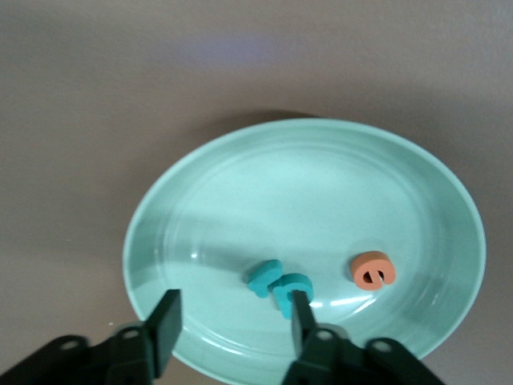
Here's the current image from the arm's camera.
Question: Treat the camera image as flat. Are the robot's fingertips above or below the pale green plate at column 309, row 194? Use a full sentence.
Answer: In the camera image, the robot's fingertips are below the pale green plate at column 309, row 194.

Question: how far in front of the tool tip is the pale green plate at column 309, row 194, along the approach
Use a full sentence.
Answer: The approach-axis offset between the TCP and the pale green plate at column 309, row 194 is 0.5 inches.

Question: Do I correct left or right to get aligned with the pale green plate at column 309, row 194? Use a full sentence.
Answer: From the hand's current position, the pale green plate at column 309, row 194 is to the right.

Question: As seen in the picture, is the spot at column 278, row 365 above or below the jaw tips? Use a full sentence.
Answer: In the picture, the spot at column 278, row 365 is below the jaw tips.

